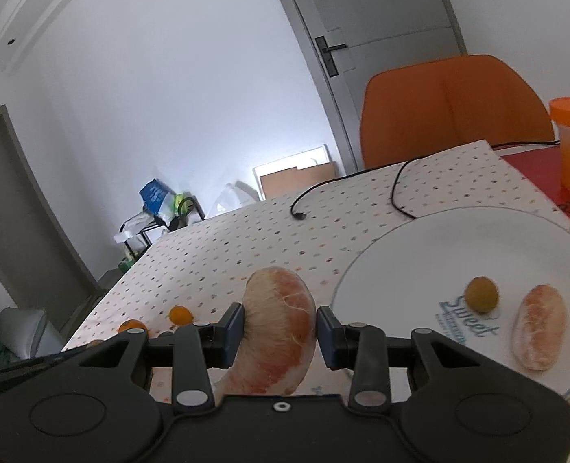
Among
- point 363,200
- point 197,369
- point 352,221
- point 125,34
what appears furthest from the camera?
point 125,34

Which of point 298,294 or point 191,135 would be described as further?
point 191,135

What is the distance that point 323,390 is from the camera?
0.631 feet

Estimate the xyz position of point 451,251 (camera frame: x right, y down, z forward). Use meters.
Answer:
(0.147, 0.017, 0.239)

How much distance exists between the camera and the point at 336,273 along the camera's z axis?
0.304 meters

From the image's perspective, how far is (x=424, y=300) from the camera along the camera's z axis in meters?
0.220

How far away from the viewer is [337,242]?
355mm

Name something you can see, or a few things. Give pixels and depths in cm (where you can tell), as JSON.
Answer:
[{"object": "small yellow-brown fruit", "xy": [481, 295], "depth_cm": 17.9}, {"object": "peeled pomelo segment", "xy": [540, 328]}, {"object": "white plate", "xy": [415, 254], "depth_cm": 24.9}]

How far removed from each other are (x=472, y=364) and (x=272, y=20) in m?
1.760

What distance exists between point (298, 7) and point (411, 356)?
172.5 cm

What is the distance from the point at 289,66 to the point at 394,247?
1.536 m

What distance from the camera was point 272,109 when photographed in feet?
5.339

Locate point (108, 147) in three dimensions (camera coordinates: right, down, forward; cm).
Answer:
(-130.7, -63.5, 192.4)

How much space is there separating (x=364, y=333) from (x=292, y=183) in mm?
1686

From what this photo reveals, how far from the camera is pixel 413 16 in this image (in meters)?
1.194

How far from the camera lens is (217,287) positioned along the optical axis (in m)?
0.369

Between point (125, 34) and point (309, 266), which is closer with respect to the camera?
point (309, 266)

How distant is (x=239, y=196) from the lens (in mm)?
1727
